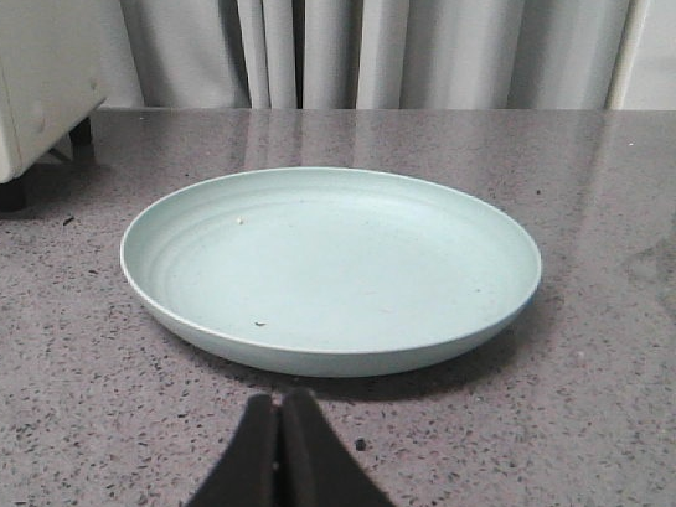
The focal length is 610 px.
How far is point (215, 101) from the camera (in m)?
0.669
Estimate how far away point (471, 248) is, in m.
0.325
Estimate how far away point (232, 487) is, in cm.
8.0
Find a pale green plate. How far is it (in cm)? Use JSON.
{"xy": [308, 272], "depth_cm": 31.6}
